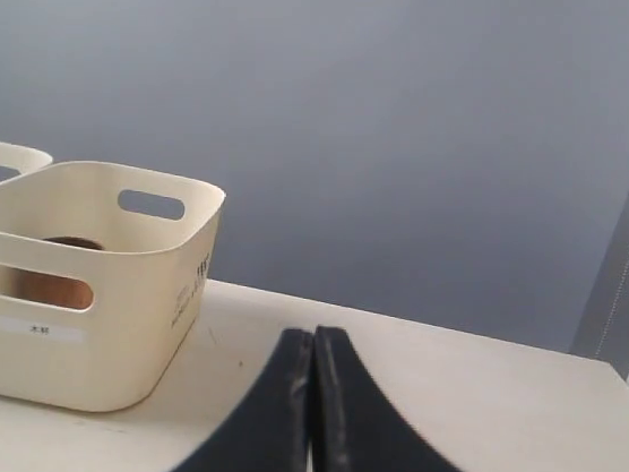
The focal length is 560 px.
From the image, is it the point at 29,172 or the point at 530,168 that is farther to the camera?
the point at 530,168

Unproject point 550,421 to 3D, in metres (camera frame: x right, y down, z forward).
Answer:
(0.234, 0.184, 0.563)

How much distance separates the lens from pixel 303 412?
0.279 ft

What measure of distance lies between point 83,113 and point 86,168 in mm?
397

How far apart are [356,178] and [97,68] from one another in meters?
0.470

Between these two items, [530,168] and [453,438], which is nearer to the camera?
[453,438]

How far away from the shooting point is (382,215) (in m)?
0.993

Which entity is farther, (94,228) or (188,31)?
(188,31)

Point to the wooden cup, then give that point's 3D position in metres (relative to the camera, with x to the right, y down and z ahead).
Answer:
[54,286], at (-0.238, 0.046, 0.519)

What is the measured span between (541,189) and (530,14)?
0.293m

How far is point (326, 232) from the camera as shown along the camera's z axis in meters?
1.004

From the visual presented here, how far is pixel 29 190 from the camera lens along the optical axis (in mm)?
525

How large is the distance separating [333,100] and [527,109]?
0.328m

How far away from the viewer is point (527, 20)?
2.948ft

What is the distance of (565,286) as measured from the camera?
3.381 feet

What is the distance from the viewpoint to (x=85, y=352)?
1.397 feet

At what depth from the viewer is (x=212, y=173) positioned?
38.36 inches

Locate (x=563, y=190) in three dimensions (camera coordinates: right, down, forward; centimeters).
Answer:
(43.7, -8.0, 97.8)
